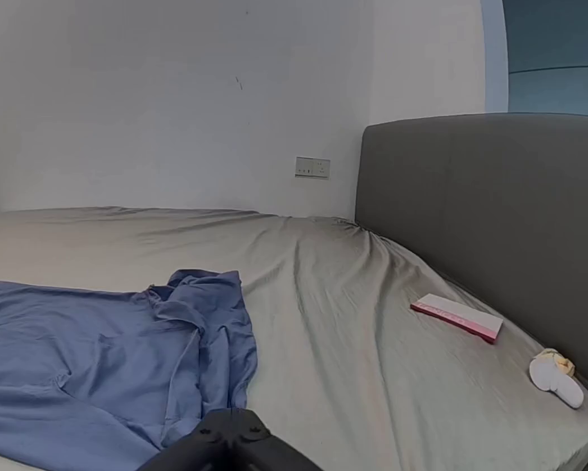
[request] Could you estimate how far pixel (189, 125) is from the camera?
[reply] 1.442 m
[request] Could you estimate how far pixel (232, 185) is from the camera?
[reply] 1.559 m
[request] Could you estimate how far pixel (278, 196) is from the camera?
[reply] 1.621 m
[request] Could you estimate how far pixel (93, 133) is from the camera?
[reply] 1.333 m
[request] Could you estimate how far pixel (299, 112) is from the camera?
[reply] 1.542 m
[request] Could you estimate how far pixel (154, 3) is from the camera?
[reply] 1.245 m
